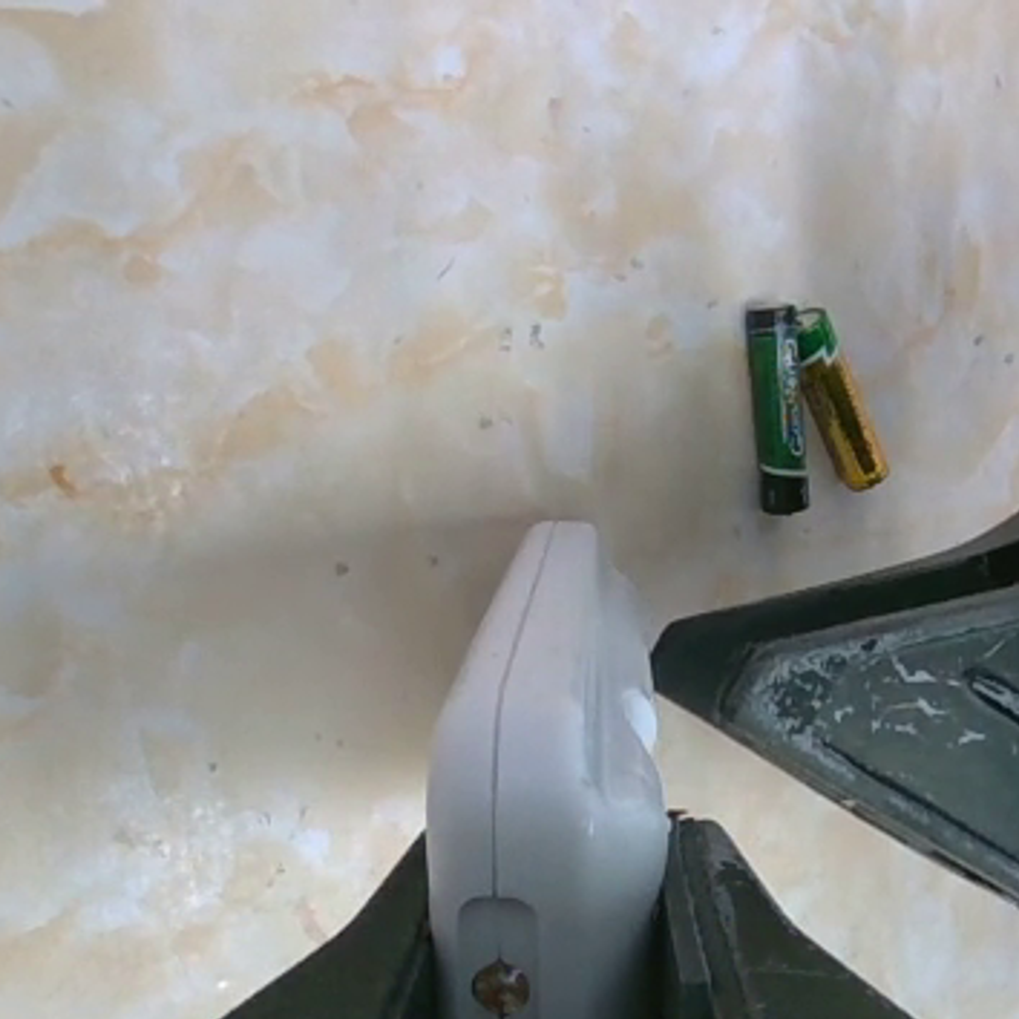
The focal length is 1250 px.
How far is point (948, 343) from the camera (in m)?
0.307
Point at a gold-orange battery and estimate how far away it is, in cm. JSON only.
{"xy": [827, 387], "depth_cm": 26.8}
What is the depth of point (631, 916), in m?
0.117
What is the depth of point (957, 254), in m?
0.304
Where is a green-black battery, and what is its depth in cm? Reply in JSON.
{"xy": [770, 318], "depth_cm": 25.4}
